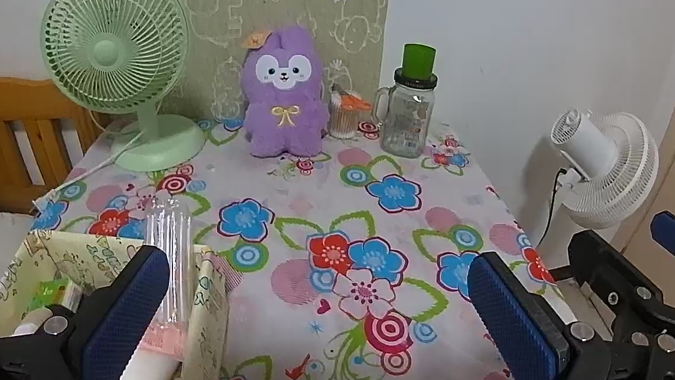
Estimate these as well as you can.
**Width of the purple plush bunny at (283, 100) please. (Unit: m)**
0.131 m

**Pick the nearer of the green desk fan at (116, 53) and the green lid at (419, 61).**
The green desk fan.

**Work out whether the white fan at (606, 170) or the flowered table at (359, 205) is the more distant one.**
I'd go with the white fan.

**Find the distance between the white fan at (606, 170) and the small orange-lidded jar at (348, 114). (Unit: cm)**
Estimated: 59.2 cm.

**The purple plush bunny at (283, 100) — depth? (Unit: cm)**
Close to 56.6 cm.

